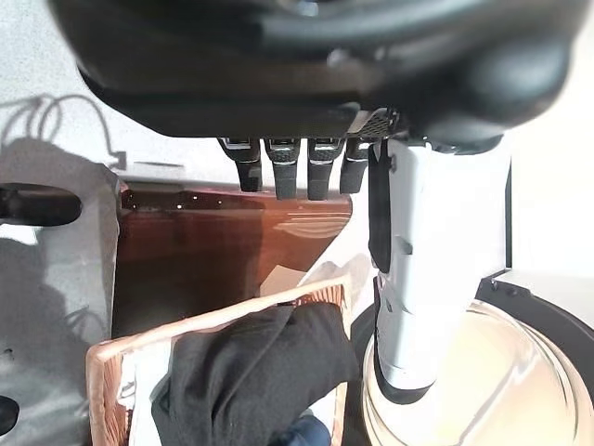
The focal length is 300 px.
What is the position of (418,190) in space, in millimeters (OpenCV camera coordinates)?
(22, -6, 58)

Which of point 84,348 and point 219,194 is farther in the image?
point 84,348

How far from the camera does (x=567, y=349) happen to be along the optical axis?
37.4 centimetres

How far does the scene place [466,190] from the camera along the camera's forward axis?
5.4 cm

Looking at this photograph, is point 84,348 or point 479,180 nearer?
point 479,180

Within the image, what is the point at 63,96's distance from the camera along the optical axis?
464mm

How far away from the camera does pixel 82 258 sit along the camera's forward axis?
490mm

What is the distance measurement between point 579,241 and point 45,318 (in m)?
1.739

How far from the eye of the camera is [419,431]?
1.233ft

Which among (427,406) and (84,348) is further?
(84,348)

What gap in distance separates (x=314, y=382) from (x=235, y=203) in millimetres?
179

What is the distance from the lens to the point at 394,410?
0.391 meters

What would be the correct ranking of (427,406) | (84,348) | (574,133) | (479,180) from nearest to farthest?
(479,180)
(427,406)
(84,348)
(574,133)

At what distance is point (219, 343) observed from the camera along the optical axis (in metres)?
0.230

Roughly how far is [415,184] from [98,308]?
0.601 m

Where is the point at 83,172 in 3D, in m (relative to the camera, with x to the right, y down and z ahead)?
(-0.357, -0.077, 0.484)

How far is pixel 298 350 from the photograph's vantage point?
0.261 metres

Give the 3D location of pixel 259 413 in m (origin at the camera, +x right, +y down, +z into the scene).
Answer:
(-0.033, 0.145, 0.224)

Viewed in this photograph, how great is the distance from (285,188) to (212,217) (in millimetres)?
132

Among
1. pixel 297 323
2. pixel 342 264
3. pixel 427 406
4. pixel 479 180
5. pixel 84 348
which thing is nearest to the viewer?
pixel 479 180

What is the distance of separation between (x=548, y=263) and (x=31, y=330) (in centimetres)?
174.8

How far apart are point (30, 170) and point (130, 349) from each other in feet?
1.388

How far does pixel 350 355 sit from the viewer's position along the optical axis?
30.9 cm
